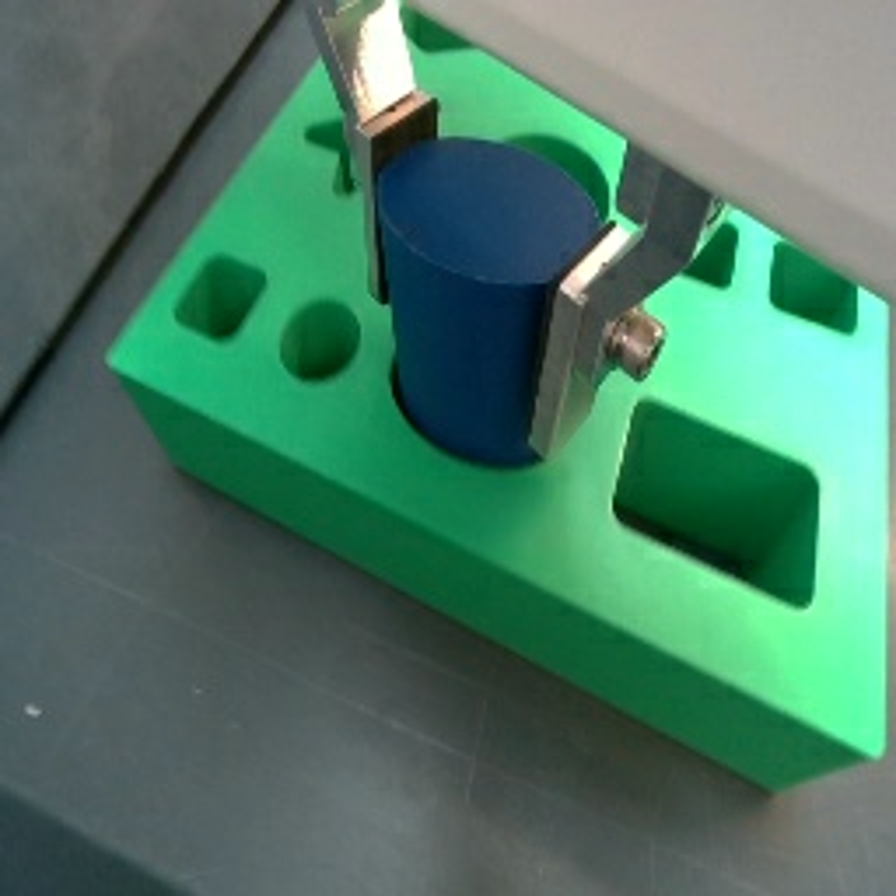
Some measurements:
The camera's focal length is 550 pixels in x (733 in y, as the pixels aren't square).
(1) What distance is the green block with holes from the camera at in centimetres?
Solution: 20.3 cm
